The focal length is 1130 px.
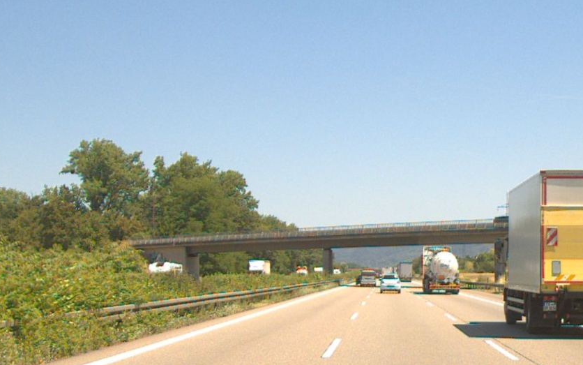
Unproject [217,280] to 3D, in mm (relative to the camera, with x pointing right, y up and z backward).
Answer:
(-3212, -4139, -49974)

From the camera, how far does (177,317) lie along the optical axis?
104 feet

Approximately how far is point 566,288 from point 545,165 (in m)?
2.84

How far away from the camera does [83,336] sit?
21544mm

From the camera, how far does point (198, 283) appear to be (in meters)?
41.9

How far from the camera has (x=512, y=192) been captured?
33.3 metres

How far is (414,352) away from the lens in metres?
21.6

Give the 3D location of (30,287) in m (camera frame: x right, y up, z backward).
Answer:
(-4.59, -1.78, -20.45)

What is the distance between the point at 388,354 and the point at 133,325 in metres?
7.28

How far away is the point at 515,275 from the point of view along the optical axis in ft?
108

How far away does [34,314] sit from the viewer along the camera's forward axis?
64.0 ft

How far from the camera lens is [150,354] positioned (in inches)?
820

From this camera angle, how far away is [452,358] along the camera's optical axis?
19945mm

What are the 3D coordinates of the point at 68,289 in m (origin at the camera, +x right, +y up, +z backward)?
(-4.30, -2.01, -22.38)

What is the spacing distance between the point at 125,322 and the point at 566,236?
33.5 ft
